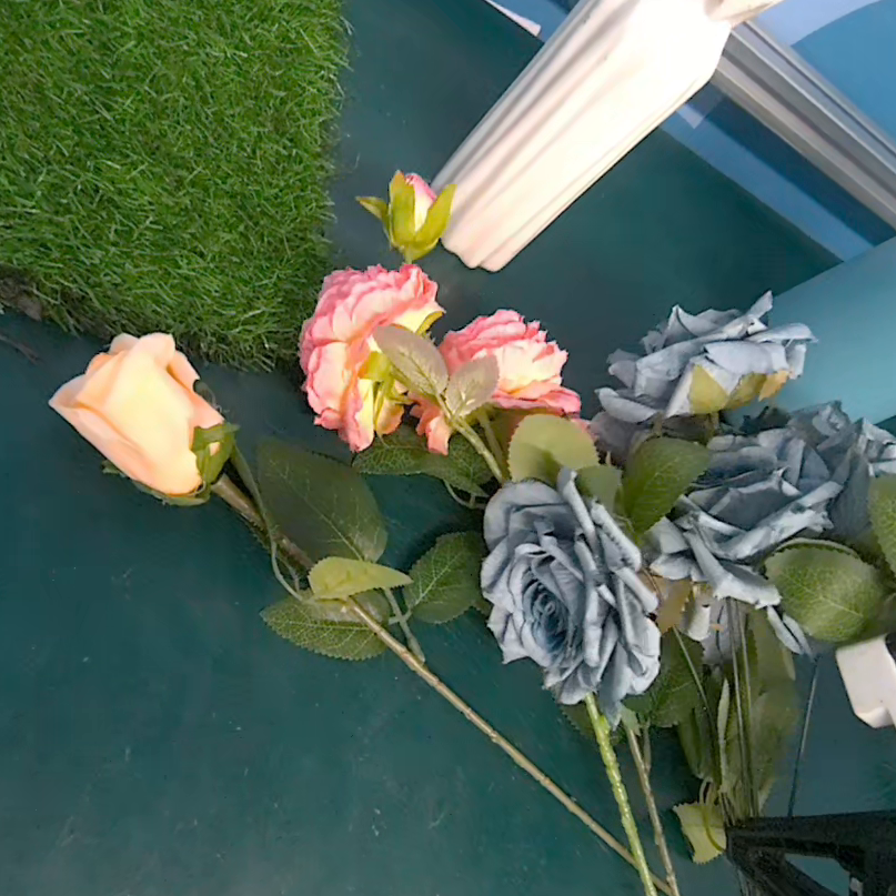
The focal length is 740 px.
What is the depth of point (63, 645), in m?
0.258
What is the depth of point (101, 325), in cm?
28.3
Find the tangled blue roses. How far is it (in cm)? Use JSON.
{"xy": [566, 582], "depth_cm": 28.5}
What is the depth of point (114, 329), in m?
0.285
